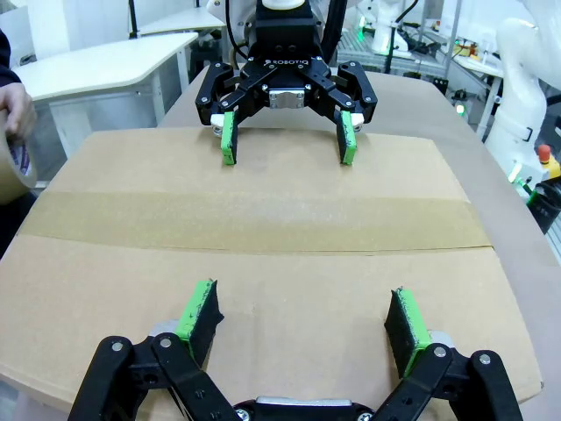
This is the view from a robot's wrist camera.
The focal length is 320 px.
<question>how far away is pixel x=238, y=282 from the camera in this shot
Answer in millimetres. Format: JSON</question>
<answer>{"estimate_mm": 157}</answer>
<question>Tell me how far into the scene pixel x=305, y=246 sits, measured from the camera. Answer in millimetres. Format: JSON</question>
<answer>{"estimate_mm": 175}</answer>
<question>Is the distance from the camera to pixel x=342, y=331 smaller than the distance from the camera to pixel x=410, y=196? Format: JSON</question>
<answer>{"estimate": true}</answer>
